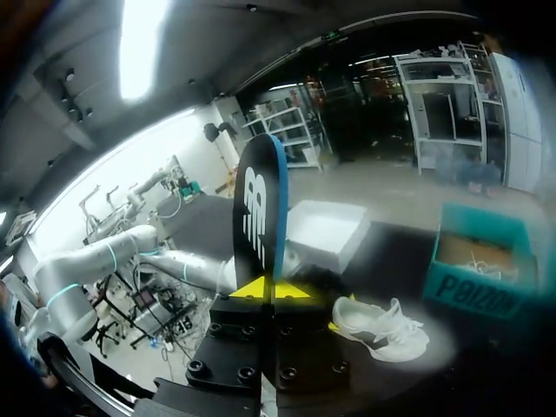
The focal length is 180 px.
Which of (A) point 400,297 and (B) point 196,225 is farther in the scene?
(B) point 196,225

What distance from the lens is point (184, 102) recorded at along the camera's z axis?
3842 millimetres

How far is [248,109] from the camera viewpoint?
495.7cm

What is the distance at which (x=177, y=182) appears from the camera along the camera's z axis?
59.43 inches

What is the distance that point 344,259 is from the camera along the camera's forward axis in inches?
22.87

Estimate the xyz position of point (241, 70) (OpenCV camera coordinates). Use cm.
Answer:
(-76.7, -342.1, 353.1)

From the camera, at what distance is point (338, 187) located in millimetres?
2823

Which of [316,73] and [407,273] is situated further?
[316,73]

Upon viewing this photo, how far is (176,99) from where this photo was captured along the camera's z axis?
368.4 centimetres

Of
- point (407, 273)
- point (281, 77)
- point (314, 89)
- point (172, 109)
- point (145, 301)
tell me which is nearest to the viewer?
point (407, 273)

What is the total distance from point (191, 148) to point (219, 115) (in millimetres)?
1259

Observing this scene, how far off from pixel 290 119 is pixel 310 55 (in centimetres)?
171.9

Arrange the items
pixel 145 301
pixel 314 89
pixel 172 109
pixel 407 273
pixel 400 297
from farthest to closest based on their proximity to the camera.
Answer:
pixel 172 109
pixel 314 89
pixel 145 301
pixel 407 273
pixel 400 297

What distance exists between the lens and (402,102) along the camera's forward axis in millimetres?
2666

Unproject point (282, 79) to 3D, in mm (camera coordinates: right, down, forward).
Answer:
(285, -3512, 4049)

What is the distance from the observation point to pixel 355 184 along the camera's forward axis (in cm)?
267.1

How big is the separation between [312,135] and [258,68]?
214.1cm

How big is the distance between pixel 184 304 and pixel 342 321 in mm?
1898

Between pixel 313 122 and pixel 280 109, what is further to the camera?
pixel 280 109

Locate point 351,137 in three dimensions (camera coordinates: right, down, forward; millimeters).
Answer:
(2155, -1958, 4397)

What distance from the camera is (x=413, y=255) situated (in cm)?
49.0

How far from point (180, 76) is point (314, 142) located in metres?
3.516

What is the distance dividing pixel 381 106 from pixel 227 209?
4.061 m
